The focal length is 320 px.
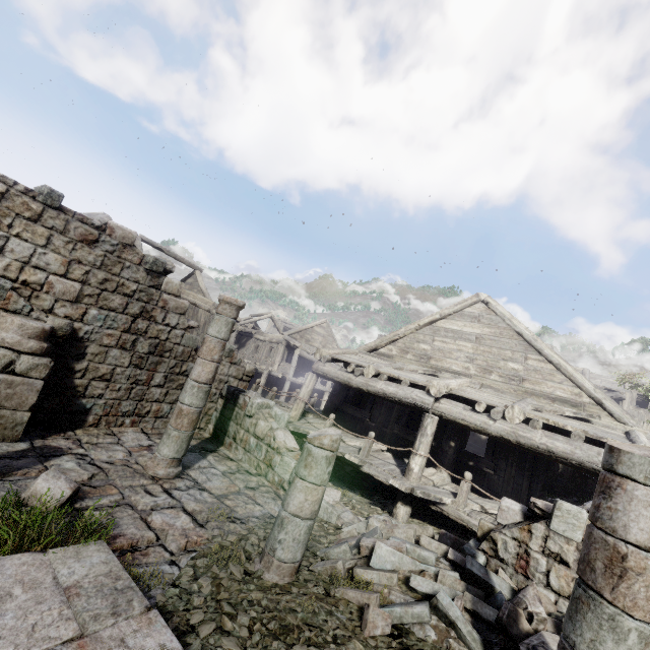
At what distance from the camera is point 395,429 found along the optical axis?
11.2m

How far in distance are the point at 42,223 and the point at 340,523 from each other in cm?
874

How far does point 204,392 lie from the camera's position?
6.96 m

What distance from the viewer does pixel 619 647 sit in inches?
102

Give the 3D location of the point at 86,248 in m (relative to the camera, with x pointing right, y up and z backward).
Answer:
(-5.22, 1.68, -7.12)

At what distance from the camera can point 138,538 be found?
4621 mm

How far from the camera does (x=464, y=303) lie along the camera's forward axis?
38.0 feet

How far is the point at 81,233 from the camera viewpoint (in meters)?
7.02

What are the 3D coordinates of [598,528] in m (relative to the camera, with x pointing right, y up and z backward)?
(2.47, -1.84, -2.93)

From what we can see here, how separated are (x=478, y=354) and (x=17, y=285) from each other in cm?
1218

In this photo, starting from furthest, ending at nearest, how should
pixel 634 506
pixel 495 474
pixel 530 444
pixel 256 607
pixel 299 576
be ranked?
pixel 495 474
pixel 530 444
pixel 299 576
pixel 256 607
pixel 634 506

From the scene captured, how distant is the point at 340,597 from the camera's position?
4.43 meters

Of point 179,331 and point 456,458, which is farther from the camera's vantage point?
point 456,458

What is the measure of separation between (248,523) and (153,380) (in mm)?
4775

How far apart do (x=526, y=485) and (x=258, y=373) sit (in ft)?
67.1

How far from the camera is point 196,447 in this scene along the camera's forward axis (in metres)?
8.78

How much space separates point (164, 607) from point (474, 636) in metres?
3.65

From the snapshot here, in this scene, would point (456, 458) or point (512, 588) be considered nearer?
point (512, 588)

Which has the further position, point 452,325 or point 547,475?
point 452,325

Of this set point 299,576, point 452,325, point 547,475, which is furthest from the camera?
point 452,325

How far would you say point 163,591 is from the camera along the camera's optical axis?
3840 millimetres

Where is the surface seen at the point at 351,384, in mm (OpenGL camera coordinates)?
(873, -1928, -10547)

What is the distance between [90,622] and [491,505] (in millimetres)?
8302
